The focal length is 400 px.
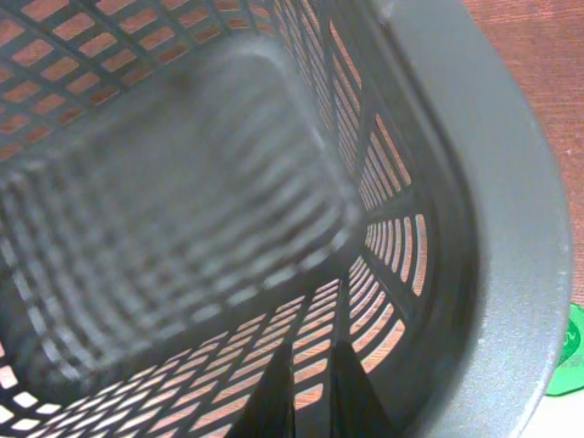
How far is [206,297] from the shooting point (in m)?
0.362

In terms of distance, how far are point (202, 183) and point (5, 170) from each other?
0.201 meters

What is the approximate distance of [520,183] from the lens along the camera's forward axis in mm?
78

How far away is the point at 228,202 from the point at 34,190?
0.198 metres

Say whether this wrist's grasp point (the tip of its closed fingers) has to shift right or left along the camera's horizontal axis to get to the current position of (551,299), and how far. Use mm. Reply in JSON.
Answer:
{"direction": "right", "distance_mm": 46}

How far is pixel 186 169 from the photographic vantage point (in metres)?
0.368

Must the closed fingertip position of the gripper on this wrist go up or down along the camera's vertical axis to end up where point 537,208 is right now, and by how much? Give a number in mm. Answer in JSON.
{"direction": "up", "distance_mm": 37}

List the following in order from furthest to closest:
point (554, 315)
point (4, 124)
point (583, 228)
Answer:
point (4, 124) > point (583, 228) > point (554, 315)

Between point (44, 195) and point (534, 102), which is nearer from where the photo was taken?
point (534, 102)

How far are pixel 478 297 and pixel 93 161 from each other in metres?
0.389

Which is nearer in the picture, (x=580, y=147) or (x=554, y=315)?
(x=554, y=315)

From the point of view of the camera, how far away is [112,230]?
15.05 inches

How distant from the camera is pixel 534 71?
32.7 centimetres

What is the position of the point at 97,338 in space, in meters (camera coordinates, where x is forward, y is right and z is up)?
(0.384, -0.182, -0.113)

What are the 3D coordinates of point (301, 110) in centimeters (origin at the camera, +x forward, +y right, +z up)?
(34.5, 0.9, 9.5)

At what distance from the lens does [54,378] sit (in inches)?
15.38

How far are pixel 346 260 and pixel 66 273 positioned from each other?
268 mm

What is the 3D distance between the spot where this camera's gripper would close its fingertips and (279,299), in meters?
0.257

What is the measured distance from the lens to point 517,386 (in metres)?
0.077

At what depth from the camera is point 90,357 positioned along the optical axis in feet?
1.266

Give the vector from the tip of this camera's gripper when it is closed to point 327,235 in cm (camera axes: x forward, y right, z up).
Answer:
(24.5, 2.5, 2.0)

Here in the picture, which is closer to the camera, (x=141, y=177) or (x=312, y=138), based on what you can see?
(x=312, y=138)

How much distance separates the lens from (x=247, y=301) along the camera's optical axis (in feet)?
1.162

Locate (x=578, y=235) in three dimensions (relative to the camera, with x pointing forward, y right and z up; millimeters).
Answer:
(318, 244, -14)

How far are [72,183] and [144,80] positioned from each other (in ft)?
0.397

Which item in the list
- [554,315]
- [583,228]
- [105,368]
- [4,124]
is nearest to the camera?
[554,315]

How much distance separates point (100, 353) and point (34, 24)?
280 mm
